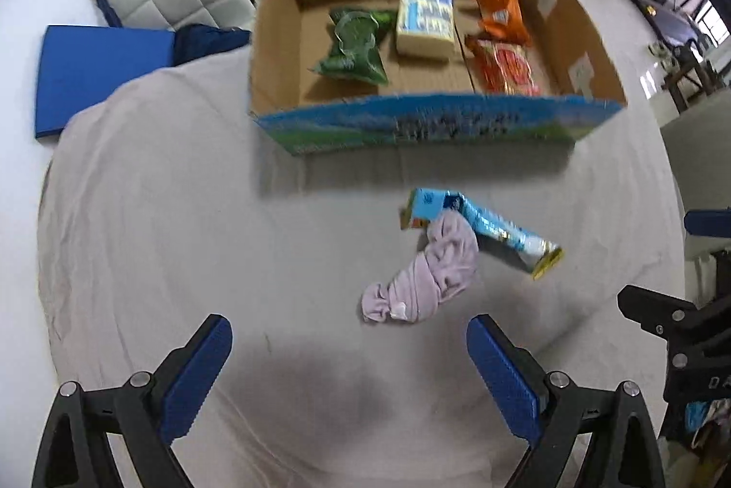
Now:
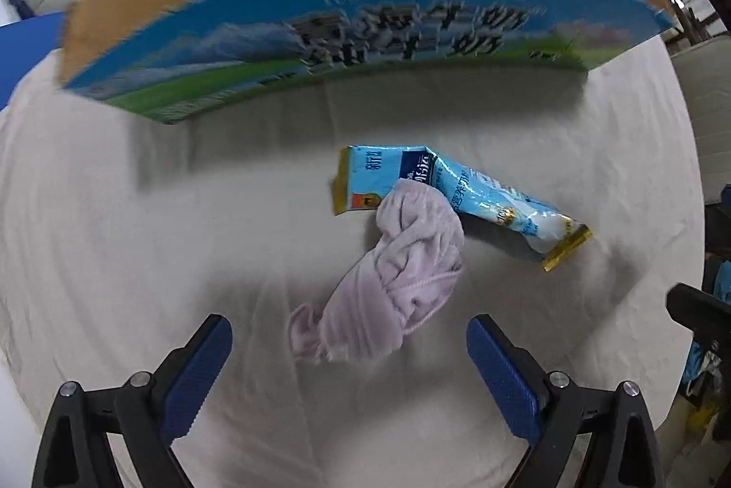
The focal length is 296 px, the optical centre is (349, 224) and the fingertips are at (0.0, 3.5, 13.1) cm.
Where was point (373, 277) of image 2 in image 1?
[423, 263]
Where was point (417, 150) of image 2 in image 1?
[453, 194]
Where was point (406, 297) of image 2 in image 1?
[441, 276]
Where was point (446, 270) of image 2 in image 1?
[466, 265]
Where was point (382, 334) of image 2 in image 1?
[427, 298]
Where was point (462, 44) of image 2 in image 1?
[484, 131]
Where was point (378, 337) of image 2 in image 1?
[424, 300]
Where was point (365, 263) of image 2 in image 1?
[419, 256]
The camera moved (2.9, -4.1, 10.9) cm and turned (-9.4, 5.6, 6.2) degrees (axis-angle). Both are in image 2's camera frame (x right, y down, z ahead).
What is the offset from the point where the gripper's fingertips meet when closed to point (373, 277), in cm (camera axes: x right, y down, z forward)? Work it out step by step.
In image 1: (423, 263)
Lens distortion: small
With the camera's turn undone = (423, 263) rotated by (9.4, -5.6, -6.2) degrees = (394, 208)
Shift in y = 208 − 277 = -69 px
Pixels from centre = 208 − 224 = -16 px
Depth = (focal length × move down − pixels from centre × move ahead) ÷ shift = (296 × (-4.1) − (-16) × 10.9) ÷ (-69) = (-1213.6 − (-174.4)) ÷ (-69) = -1039.2 ÷ (-69) = 15.1 cm
Right of the camera = (x − centre x) × depth ÷ focal length = (373 − 349) × 15.1 ÷ 296 = 1.2 cm
Down from the camera = (y − centre y) × depth ÷ focal length = (277 − 224) × 15.1 ÷ 296 = 2.7 cm
Offset = (right, down, depth) − fingertips = (1.2, 2.7, 15.1) − (0.0, 3.5, 13.1) = (1.2, -0.8, 2.0) cm
Would the fingertips close on that exact spot? no
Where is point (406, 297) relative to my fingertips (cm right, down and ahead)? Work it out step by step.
In image 1: (441, 276)
Lens distortion: small
With the camera's turn undone = (441, 276) rotated by (9.4, -5.6, -6.2) degrees = (411, 218)
Shift in y = 218 − 297 = -79 px
Pixels from centre = 218 − 224 = -6 px
Depth = (focal length × move down − pixels from centre × move ahead) ÷ shift = (296 × (-4.1) − (-6) × 10.9) ÷ (-79) = (-1213.6 − (-65.4)) ÷ (-79) = -1148.2 ÷ (-79) = 14.5 cm
Right of the camera ≈ 2.8 cm
Down from the camera ≈ 3.7 cm
Offset = (right, down, depth) − fingertips = (2.8, 3.7, 14.5) − (0.0, 3.5, 13.1) = (2.8, 0.2, 1.4) cm
Would the fingertips close on that exact spot? maybe
